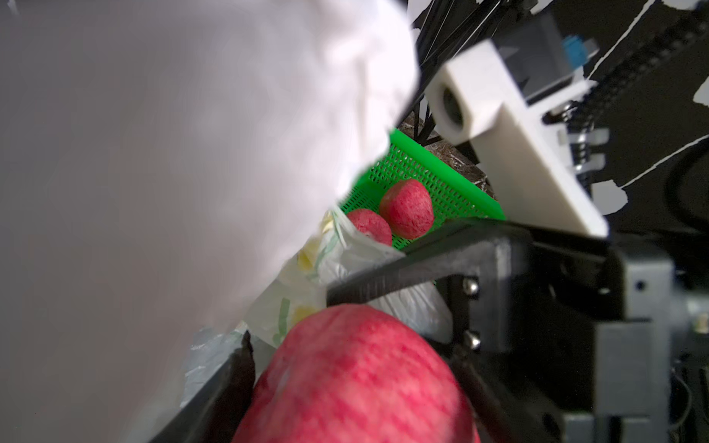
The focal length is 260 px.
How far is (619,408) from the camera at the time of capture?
7.8 centimetres

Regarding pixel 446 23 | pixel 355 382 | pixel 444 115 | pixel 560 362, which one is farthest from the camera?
pixel 446 23

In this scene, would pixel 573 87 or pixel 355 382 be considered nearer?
pixel 355 382

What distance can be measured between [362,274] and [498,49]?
0.333 ft

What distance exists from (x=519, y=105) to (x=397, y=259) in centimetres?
7.5

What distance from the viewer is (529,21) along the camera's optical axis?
9.9 cm

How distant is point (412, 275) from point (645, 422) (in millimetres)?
75

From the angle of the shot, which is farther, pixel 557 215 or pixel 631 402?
pixel 557 215

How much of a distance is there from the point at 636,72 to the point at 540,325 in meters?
0.097

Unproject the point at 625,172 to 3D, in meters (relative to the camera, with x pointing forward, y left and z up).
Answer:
(0.497, -0.509, 0.087)

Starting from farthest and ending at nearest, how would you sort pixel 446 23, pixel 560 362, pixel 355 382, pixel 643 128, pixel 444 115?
pixel 446 23 → pixel 643 128 → pixel 444 115 → pixel 560 362 → pixel 355 382

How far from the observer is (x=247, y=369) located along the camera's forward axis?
0.083 metres

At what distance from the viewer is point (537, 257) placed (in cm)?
10.6

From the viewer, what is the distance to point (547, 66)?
9.9 cm

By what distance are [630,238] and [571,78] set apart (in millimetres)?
60

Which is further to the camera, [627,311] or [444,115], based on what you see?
[444,115]

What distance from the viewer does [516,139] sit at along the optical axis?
0.340ft

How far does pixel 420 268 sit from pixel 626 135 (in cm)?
61.1

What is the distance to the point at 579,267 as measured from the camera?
8.9 cm

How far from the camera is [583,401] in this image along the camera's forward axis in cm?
8.3

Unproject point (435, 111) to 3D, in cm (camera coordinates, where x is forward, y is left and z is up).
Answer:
(12.4, -3.9, 5.0)

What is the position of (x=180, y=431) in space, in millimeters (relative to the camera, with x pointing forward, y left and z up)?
(57, 38, -43)

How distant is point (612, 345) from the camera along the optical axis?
0.077 metres
